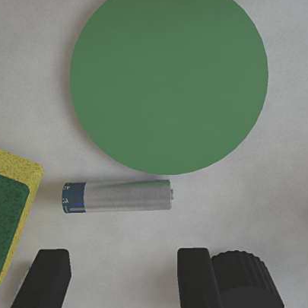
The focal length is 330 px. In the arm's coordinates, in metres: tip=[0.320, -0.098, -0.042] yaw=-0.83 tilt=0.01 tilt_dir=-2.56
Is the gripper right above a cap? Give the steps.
Cap: pixel (245, 283)
Where the gripper would land: (132, 190)
Error right in the picture ≈ 0.051 m
Error up in the picture ≈ -0.043 m
Picture right, in the arm's axes = (cos(yaw), sin(yaw)) = (cos(-0.83), sin(-0.83)) = (0.675, -0.738)
Picture up, in the arm's axes = (-sin(yaw), cos(yaw)) = (0.738, 0.675)
Move = error right × picture right + error up × picture up = 0.051 × (0.675, -0.738) + (-0.043) × (0.738, 0.675) = (0.003, -0.067) m
New position = tip + move = (0.320, -0.098) + (0.003, -0.067) = (0.323, -0.165) m
Length of the move = √(0.003² + (-0.067)²) = 0.067 m
Lined up (within 0.02 m)? 0.067 ≥ 0.02, so no
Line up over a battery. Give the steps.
Battery: pixel (117, 196)
Where the gripper would land: (132, 190)
Error right in the picture ≈ -0.007 m
Error up in the picture ≈ -0.002 m
Picture right, in the arm's axes = (cos(yaw), sin(yaw)) = (cos(-0.83), sin(-0.83)) = (0.675, -0.738)
Picture up, in the arm's axes = (-sin(yaw), cos(yaw)) = (0.738, 0.675)
Move = error right × picture right + error up × picture up = -0.007 × (0.675, -0.738) + (-0.002) × (0.738, 0.675) = (-0.006, 0.004) m
New position = tip + move = (0.320, -0.098) + (-0.006, 0.004) = (0.314, -0.094) m
Length of the move = √((-0.006)² + 0.004²) = 0.007 m
Lined up to begin with (within 0.02 m)? 0.007 < 0.02, so yes
